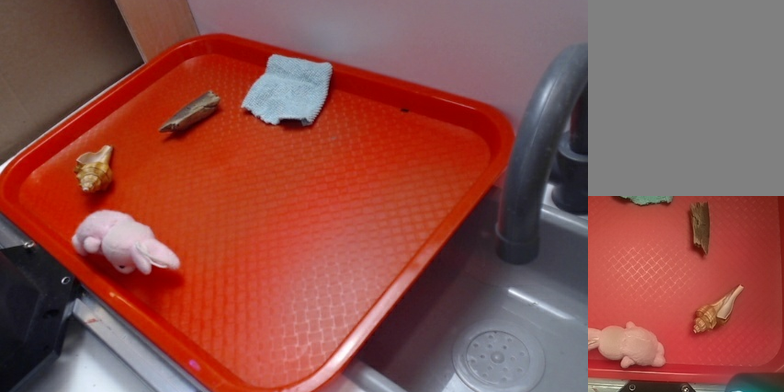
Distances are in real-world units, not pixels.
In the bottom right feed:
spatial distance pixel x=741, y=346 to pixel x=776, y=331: 5.0 cm
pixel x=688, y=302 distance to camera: 30.7 cm
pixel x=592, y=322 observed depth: 27.6 cm
